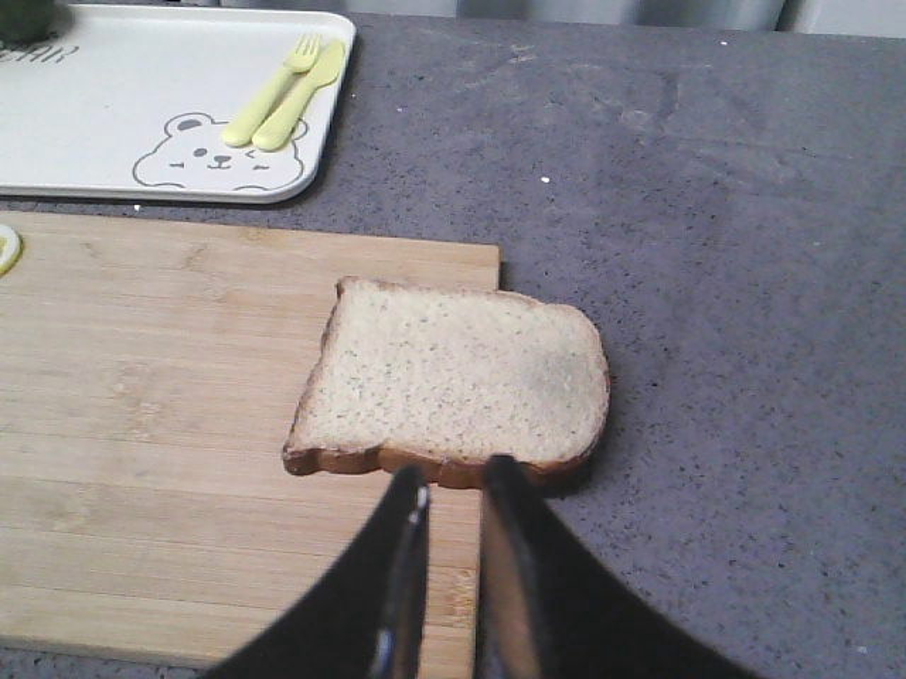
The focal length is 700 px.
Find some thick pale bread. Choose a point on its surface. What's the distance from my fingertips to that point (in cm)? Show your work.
Where the fingertips would meet: pixel (466, 514), depth ≈ 11.7 cm
Thick pale bread: pixel (435, 378), depth ≈ 32.2 cm
Ahead = object depth - fingertip depth = 32.2 - 11.7 = 20.5 cm
Right of the fingertips ≈ -0.9 cm
Down from the fingertips ≈ -0.6 cm
Total distance = √(ahead² + right² + down²) = √(20.5² + (-0.9)² + (-0.6)²) = 20.5 cm
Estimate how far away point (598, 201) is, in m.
0.468
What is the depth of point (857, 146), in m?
0.516
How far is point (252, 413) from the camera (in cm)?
32.9
